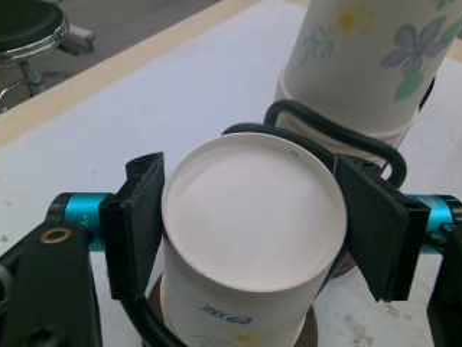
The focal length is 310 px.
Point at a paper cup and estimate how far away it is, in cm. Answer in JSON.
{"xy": [253, 208], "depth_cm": 8.8}
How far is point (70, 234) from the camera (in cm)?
6.9
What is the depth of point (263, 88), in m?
0.361
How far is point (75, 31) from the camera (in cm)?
155.1
